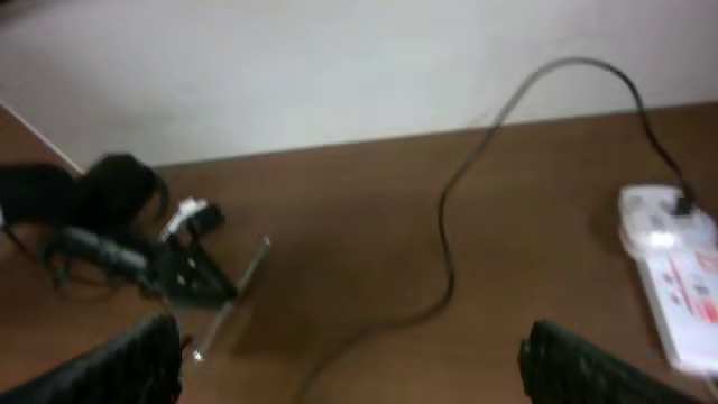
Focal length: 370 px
**Question:** From the wrist camera, does the charger at (444,235) show up left or right of the gripper?
**Answer:** Right.

**Question:** What's the distance to the charger at (444,235) from the camera position? Roughly is fine.
**Answer:** 50cm.

**Question:** How far sideways must you move the gripper to be aligned with the socket at (673,269)? Roughly is fine.
**Answer:** 31cm right.

**Question:** What's the approach distance from the fingertips to the socket at (673,269)? Roughly is fine.
**Answer:** 22cm.

